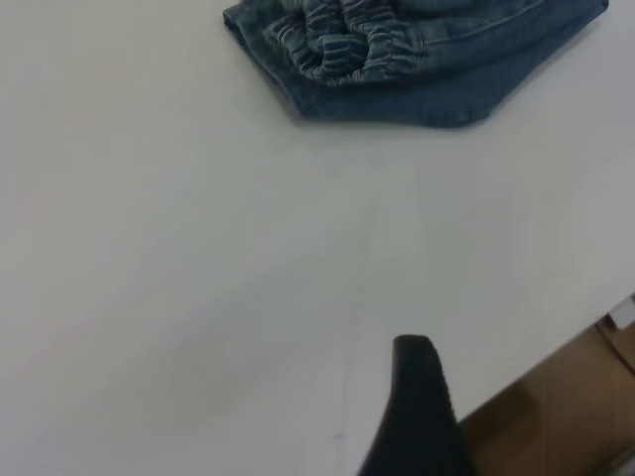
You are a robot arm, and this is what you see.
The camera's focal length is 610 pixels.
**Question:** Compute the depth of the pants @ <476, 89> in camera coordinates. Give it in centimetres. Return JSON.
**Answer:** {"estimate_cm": 49.0}

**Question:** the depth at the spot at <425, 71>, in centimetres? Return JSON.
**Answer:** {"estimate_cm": 49.0}

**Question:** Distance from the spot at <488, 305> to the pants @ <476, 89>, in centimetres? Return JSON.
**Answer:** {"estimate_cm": 17.9}

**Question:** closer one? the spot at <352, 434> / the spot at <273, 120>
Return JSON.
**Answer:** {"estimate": "spot at <352, 434>"}

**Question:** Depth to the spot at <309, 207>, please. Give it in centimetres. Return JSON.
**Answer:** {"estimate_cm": 46.3}

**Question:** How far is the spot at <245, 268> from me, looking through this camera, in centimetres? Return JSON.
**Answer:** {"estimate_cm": 44.5}

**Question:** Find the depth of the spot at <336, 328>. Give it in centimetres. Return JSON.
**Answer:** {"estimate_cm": 42.4}

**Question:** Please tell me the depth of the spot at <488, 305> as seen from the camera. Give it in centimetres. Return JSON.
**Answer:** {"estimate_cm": 42.8}

